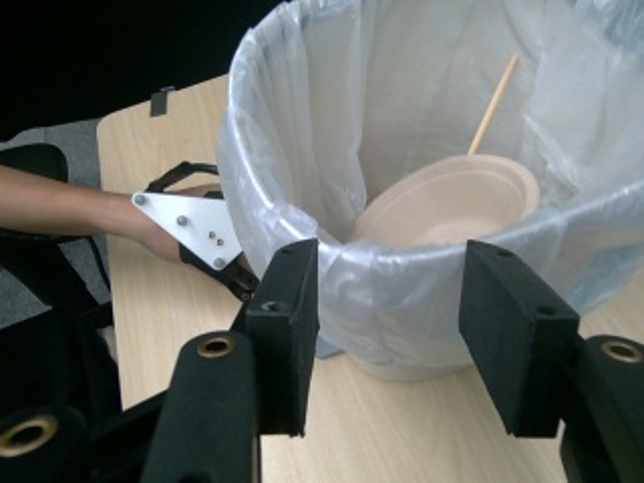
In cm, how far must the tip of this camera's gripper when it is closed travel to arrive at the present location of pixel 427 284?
5.1

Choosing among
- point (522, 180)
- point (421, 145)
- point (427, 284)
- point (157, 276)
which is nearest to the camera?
point (427, 284)

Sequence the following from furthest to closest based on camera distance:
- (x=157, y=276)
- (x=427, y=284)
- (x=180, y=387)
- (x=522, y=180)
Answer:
(x=157, y=276)
(x=522, y=180)
(x=427, y=284)
(x=180, y=387)

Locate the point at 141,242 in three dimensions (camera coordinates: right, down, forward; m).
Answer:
(-0.153, 0.001, 0.382)

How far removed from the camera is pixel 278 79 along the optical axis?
242 mm

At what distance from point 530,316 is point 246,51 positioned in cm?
20.3

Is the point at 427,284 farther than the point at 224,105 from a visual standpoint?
No

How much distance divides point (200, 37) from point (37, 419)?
135.2cm

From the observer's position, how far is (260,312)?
74 mm

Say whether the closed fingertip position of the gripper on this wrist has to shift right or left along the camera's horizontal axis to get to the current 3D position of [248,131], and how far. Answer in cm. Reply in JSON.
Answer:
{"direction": "left", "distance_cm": 4.9}

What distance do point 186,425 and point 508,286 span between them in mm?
59

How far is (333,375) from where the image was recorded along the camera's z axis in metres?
0.377

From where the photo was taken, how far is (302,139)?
0.895 feet

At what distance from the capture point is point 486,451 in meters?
0.328

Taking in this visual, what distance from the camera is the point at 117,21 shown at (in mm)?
1139

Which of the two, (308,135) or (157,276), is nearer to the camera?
(308,135)

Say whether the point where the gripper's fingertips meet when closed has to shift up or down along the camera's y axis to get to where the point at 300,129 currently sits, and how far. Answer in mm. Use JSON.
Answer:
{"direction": "up", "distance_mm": 75}

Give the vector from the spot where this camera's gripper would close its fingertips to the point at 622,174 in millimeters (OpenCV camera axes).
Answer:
(107, -34, 58)

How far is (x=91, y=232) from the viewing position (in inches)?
15.53

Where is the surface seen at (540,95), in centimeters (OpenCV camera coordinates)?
(13.6, -9.1, 26.4)

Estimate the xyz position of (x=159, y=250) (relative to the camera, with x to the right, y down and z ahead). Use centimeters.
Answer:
(-13.7, 0.8, 37.9)

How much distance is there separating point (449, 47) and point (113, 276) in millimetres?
387

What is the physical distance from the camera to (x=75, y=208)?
1.250 feet

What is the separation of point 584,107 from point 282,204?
18.4 centimetres

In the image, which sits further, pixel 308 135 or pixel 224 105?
pixel 224 105

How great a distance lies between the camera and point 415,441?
0.340 metres
